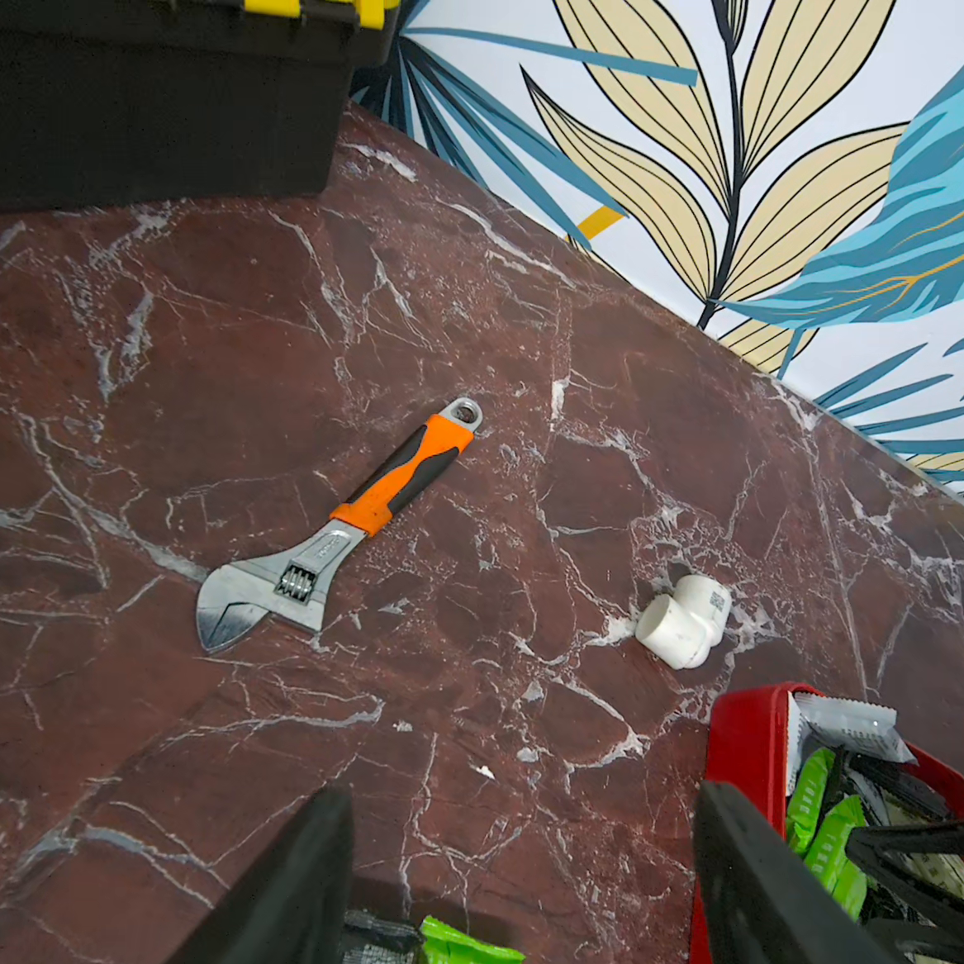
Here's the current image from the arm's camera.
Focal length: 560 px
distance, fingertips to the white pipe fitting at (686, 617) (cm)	27.8
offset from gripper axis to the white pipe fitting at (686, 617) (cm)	right by 10.4 / down by 13.6
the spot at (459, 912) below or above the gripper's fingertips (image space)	below
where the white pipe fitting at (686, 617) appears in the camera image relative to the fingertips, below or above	above
